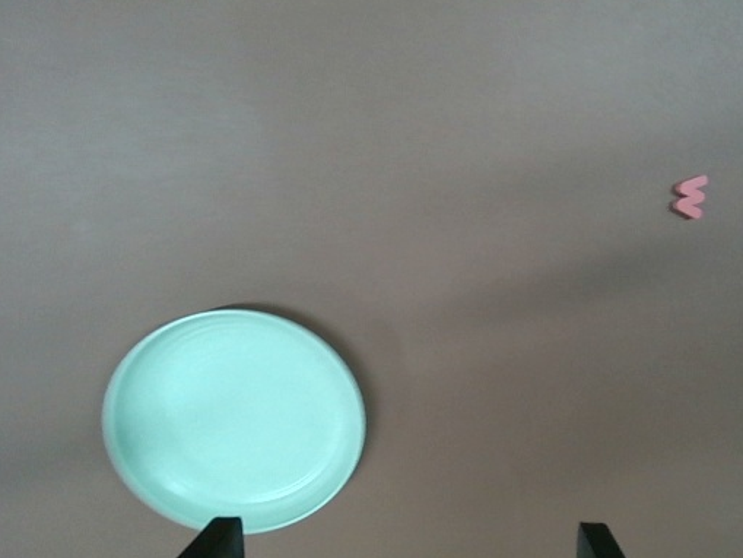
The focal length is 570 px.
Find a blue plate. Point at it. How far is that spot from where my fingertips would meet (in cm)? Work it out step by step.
Where the fingertips would meet: at (411, 550), depth ≈ 16.4 cm
Blue plate: at (232, 411), depth ≈ 47.3 cm
Ahead = object depth − fingertip depth = 47.3 − 16.4 = 30.9 cm
Right of the fingertips ≈ -16.9 cm
Down from the fingertips ≈ 0.0 cm
Straight-line distance = √(ahead² + right² + down²) = √(30.9² + (-16.9)² + 0.0²) = 35.2 cm
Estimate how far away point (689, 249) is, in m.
0.50
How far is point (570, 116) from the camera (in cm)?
44.8
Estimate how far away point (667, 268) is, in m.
0.50
